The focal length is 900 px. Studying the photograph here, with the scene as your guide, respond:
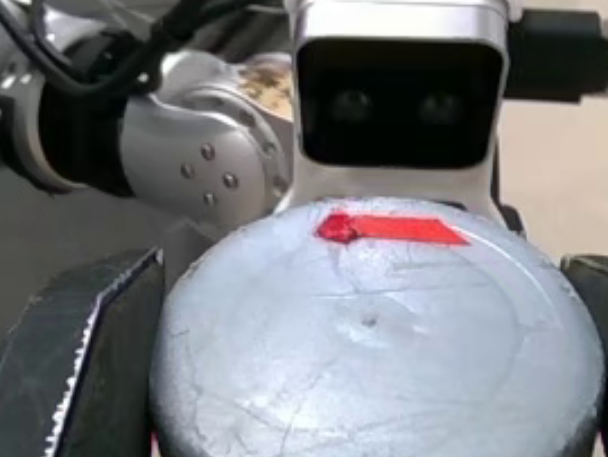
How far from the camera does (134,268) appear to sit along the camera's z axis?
90 mm

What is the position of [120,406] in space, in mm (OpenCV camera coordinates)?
(-16, 16, 80)

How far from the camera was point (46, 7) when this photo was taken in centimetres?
35.1

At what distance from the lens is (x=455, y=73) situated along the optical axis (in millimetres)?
177

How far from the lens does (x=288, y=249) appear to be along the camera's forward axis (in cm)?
10.0

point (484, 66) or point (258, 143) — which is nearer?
point (484, 66)

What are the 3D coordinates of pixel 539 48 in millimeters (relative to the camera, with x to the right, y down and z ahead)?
(57, -44, 216)

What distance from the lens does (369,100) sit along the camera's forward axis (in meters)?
0.184

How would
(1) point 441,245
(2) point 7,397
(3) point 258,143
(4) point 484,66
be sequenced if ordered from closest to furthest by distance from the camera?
(2) point 7,397, (1) point 441,245, (4) point 484,66, (3) point 258,143

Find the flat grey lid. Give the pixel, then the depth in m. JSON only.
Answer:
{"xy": [374, 367], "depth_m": 0.086}

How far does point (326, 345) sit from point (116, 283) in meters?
0.021

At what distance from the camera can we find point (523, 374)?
0.086m

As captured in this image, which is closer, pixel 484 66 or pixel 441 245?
pixel 441 245

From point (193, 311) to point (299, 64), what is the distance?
0.096 meters

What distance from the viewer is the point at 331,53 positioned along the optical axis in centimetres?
17.5

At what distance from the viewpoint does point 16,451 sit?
0.207 feet

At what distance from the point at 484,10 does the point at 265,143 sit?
0.498ft

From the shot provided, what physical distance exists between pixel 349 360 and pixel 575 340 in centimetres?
2.3
